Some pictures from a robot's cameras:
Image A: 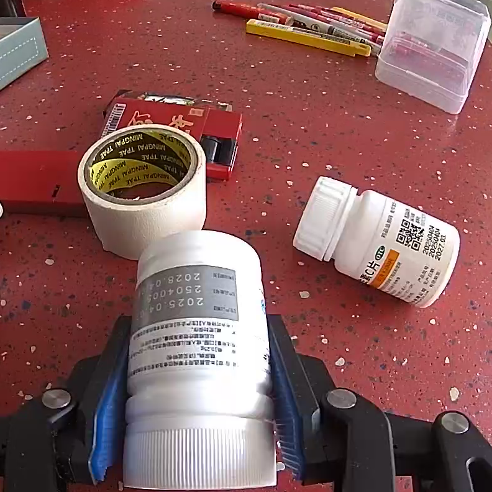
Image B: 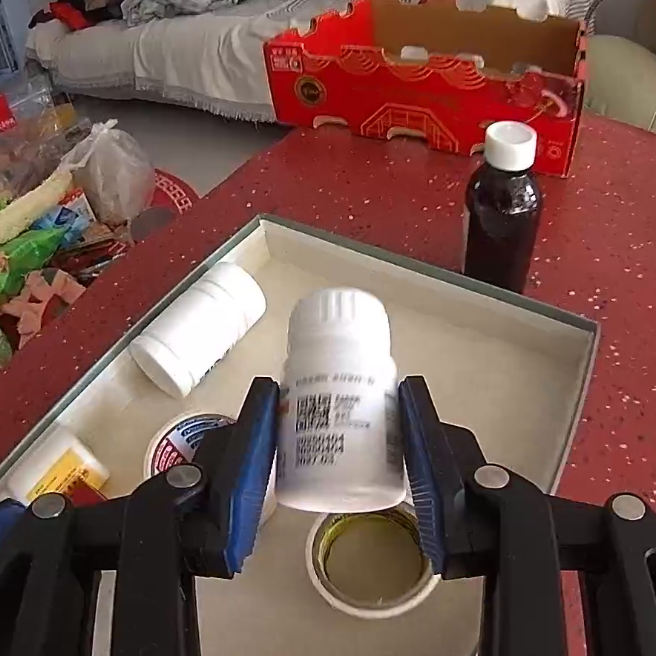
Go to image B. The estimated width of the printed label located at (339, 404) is 27 millimetres.
